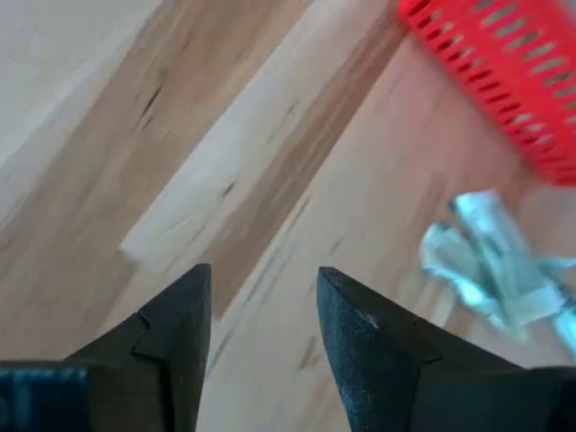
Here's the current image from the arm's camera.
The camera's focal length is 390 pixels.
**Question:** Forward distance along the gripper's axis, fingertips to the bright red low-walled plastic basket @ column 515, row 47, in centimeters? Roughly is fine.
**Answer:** Approximately 8 centimeters

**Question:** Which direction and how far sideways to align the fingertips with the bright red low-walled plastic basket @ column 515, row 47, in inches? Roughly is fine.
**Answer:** 4 inches right

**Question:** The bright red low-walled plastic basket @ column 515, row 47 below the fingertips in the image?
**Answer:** No

